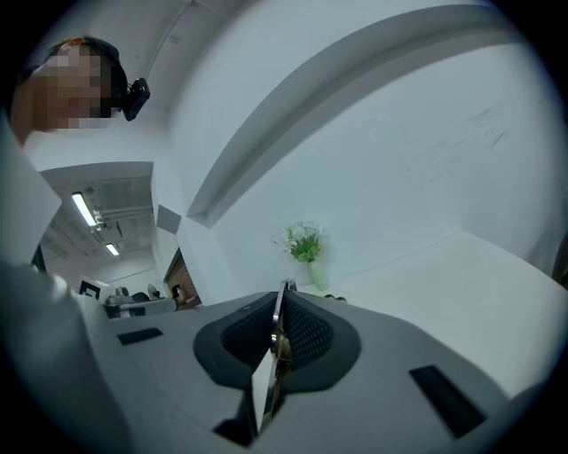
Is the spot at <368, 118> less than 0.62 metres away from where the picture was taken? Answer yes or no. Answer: Yes
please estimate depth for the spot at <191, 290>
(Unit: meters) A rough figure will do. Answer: 1.93 metres or so.
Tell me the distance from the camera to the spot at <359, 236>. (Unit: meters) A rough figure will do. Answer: About 0.46 metres.
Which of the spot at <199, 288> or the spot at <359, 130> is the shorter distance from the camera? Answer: Looks like the spot at <359, 130>.
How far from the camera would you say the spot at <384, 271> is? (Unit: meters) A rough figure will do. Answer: Its depth is about 0.39 metres.
